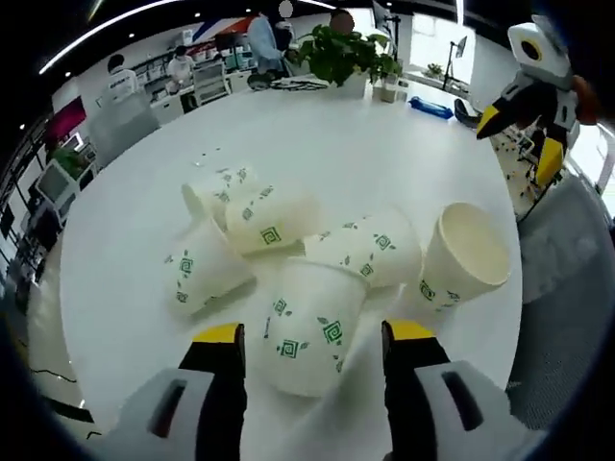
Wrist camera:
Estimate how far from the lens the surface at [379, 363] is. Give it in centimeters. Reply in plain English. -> About 14 cm from the camera.
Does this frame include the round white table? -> yes
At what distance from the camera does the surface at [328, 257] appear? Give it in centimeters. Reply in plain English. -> Its depth is about 15 cm.
